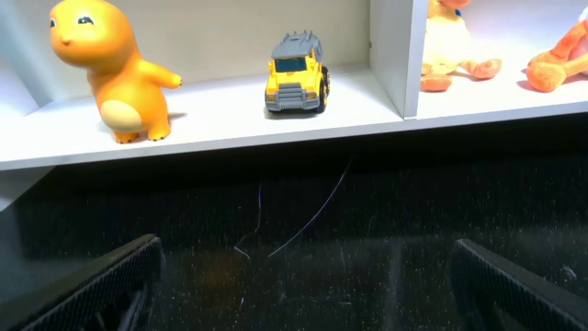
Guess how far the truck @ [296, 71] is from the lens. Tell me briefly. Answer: It's about 30.1 cm away.
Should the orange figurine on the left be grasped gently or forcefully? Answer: Gently
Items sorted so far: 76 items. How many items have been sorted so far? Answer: 76 items
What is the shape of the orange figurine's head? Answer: Rounded, roughly spherical
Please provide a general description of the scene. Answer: Several toys are arranged on a white shelving unit, with a vertical panel separating two compartments. Below the shelf is a dark, speckled surface bearing some light marks, and dark gripper fingers are visible at the lower left and lower right.
